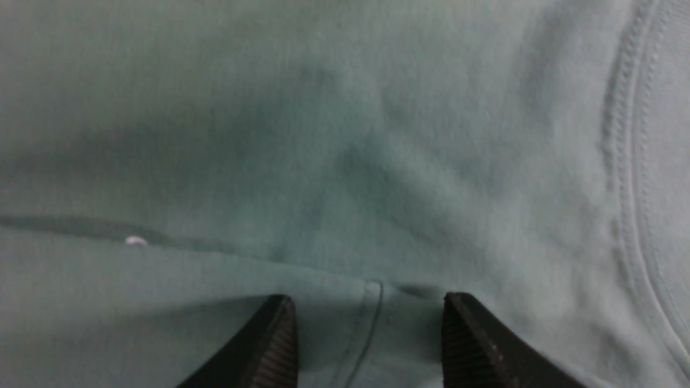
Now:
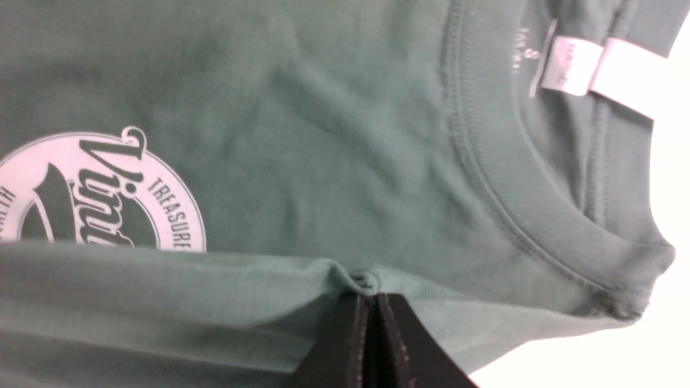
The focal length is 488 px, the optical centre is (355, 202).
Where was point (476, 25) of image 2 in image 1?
[661, 77]
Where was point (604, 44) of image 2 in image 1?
out of view
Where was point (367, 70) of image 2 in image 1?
[489, 149]
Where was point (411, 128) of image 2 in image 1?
[553, 235]
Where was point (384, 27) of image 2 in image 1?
[516, 82]
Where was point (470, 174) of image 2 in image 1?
[641, 302]
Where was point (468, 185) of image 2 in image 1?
[637, 319]
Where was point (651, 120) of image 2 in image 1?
out of view
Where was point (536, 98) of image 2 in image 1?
out of view
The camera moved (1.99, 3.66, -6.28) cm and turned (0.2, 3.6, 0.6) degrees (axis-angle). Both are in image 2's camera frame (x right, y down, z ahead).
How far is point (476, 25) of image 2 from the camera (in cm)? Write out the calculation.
Match in image 1: (661, 77)
Lens distortion: small
With the camera's turn undone = (661, 77) rotated by (-0.2, -3.6, -0.6) degrees = (618, 80)
Disparity in x = 618 - 476 = 142 px
Pixels from centre = 618 - 355 = 263 px
Depth = (focal length * move right - pixels from centre * move ahead) / disparity = (488 * 1.99 - 263 * (-6.28)) / 142 = (971.12 - (-1651.64)) / 142 = 2622.76 / 142 = 18.5 cm
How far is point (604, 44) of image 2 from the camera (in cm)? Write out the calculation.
Match in image 1: out of view, so can't triangulate
Depth ≈ 18.9 cm
